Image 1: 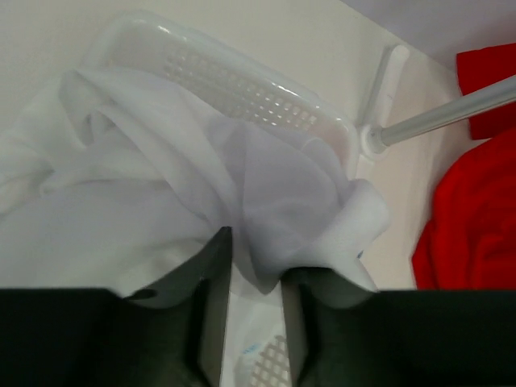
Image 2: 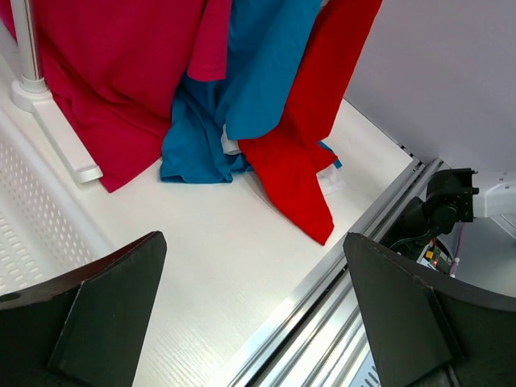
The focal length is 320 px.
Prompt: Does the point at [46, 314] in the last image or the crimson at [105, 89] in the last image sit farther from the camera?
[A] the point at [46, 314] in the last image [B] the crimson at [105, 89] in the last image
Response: B

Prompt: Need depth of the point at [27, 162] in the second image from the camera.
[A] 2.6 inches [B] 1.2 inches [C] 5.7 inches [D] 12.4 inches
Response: D

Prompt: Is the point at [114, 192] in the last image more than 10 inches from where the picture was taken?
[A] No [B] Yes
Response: B

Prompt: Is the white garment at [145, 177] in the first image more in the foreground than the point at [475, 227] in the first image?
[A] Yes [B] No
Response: A

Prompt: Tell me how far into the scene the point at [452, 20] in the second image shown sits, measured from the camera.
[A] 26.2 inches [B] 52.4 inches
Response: A

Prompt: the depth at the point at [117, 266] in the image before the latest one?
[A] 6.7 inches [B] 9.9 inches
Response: A

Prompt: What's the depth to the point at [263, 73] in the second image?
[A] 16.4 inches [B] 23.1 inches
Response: A

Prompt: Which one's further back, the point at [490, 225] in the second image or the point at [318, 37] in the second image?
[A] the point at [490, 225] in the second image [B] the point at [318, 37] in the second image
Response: A

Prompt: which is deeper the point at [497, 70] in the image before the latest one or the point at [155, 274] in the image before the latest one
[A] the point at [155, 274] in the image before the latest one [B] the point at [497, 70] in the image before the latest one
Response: B

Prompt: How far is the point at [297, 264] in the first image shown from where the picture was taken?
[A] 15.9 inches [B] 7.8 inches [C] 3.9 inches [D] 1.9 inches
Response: C

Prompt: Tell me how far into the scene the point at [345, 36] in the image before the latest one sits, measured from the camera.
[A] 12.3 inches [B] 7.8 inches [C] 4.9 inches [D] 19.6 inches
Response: D

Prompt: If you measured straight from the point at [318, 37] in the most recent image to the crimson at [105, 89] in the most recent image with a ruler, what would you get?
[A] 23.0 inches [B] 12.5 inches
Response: B

